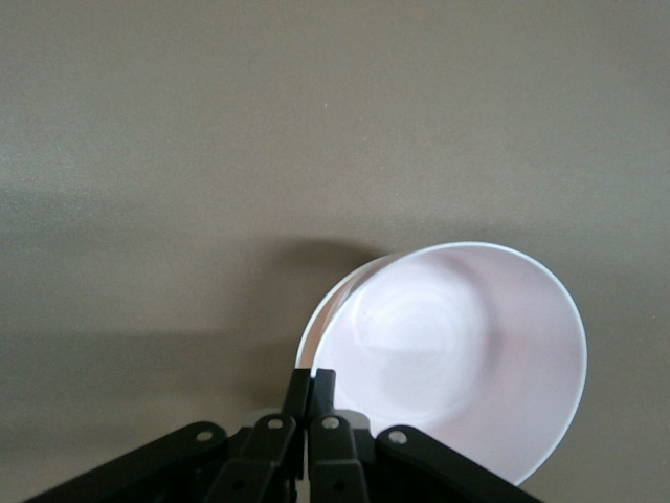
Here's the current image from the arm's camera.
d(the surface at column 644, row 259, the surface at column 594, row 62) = 0.132 m
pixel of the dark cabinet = not found
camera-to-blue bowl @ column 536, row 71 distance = not in frame
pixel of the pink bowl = column 461, row 356
